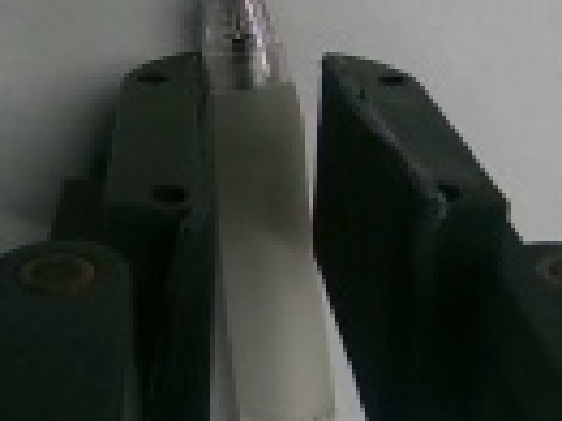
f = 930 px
Prompt: Nearer to camera: the surface at (x=478, y=418), or the surface at (x=315, y=96)? Reply in plain English.
Response: The surface at (x=478, y=418) is nearer the lens.

Prompt: Nearer to camera: the surface at (x=156, y=49), or the surface at (x=173, y=302)? Reply in plain English.
Response: The surface at (x=173, y=302) is nearer the lens.

Prompt: the depth at the pen at (x=268, y=259)? Reply in plain English.
Response: 9.7 cm or so.

Prompt: The surface at (x=2, y=27) is how far from the camera? Reply in plain English.
Response: The depth is 9.6 cm.

Prompt: How far away does the surface at (x=225, y=186) sit from the point where this was shot? Reply in plain English.
Response: It's roughly 9.5 cm from the lens.

Prompt: distance camera the surface at (x=6, y=143)
Reply in plain English.
Response: I'd say 9.8 cm.

